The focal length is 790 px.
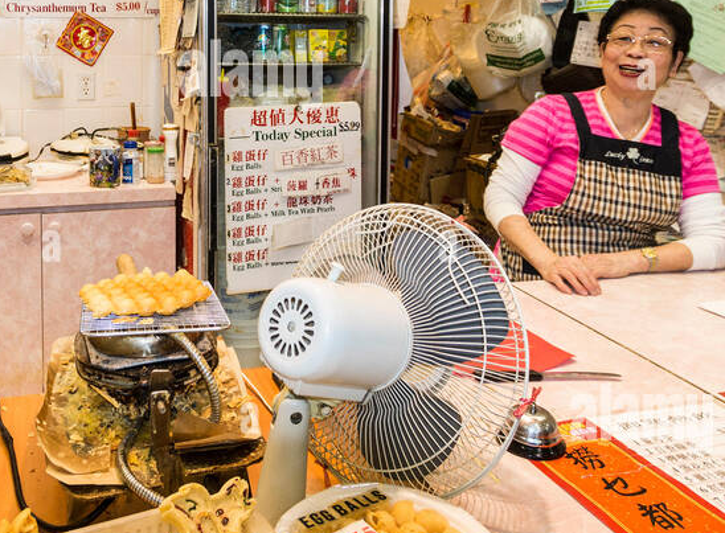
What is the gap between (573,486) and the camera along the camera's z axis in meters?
1.38

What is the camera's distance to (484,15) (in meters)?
4.62

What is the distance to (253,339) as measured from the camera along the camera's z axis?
13.0ft

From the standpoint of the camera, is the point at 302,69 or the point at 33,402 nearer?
the point at 33,402

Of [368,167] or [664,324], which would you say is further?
[368,167]

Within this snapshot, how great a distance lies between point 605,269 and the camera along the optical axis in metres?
2.47

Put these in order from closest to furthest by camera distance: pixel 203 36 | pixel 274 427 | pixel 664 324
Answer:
pixel 274 427 < pixel 664 324 < pixel 203 36

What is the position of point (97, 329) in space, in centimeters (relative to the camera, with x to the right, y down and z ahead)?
(-39, 9, 115)

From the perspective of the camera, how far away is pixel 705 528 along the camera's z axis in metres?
1.28

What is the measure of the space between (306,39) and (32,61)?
1384 mm

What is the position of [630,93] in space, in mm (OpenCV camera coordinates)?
(886, -599, 2771)

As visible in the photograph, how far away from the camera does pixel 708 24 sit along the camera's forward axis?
3298 mm

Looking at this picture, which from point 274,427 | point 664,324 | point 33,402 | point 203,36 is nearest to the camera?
point 274,427

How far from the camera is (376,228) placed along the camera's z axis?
4.11 feet

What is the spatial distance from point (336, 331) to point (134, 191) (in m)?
2.58

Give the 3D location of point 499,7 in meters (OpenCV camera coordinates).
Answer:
(0.76, -1.47, 4.45)

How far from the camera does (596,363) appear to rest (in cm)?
185

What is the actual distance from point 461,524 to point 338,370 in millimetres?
270

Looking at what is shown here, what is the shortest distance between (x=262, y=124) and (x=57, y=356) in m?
2.33

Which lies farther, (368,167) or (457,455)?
(368,167)

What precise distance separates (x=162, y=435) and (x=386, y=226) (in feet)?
1.50

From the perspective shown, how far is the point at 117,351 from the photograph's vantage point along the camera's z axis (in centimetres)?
116

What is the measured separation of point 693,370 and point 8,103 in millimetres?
3253
